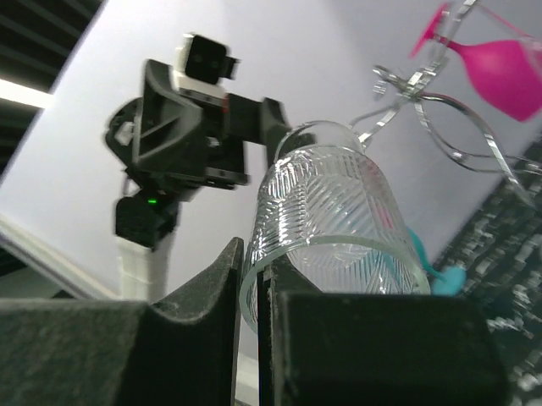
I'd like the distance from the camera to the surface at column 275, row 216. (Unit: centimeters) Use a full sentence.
The camera sees the surface at column 275, row 216 at a depth of 12.1 centimeters.
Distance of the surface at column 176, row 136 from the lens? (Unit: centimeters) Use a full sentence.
Looking through the camera, the surface at column 176, row 136 is about 23.7 centimeters away.
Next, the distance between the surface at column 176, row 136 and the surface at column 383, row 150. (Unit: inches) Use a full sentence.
Taking depth into account, the surface at column 176, row 136 and the surface at column 383, row 150 are 23.7 inches apart.
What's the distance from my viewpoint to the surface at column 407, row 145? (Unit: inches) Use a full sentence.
Along the camera's viewing axis, the surface at column 407, row 145 is 29.0 inches out.
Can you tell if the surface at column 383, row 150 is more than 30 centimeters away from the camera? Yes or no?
yes
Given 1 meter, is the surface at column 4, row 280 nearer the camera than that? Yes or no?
no
